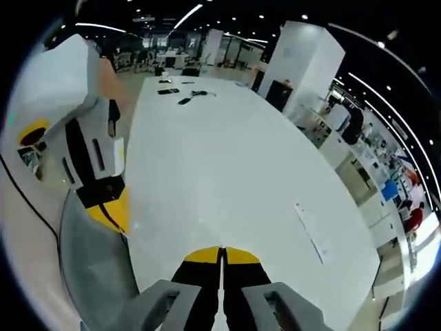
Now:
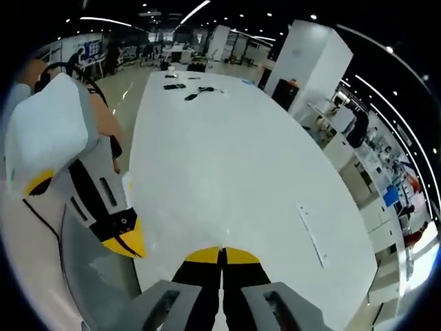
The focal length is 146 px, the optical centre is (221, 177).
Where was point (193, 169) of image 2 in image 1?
[188, 171]
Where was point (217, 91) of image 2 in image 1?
[210, 94]
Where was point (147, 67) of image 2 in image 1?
[141, 73]
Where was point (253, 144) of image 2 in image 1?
[247, 145]
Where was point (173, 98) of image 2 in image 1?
[167, 103]
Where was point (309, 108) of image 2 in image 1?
[303, 108]
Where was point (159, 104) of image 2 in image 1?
[154, 109]
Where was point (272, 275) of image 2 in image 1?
[271, 274]
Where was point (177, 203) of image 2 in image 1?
[173, 204]
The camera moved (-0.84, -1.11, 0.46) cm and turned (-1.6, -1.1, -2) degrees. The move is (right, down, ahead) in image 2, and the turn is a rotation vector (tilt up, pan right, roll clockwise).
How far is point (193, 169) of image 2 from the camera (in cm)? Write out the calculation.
Match in image 1: (188, 171)
Lens distortion: small
With the camera's turn undone = (188, 171) rotated by (1.6, 1.1, 2) degrees = (191, 166)
Parallax in y = 166 - 169 = -3 px, too small to triangulate
Depth by eye ~ 48.9 cm
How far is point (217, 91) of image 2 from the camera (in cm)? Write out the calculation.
Match in image 1: (210, 94)
Lens distortion: too large to triangulate
Depth by eye ~ 99.8 cm
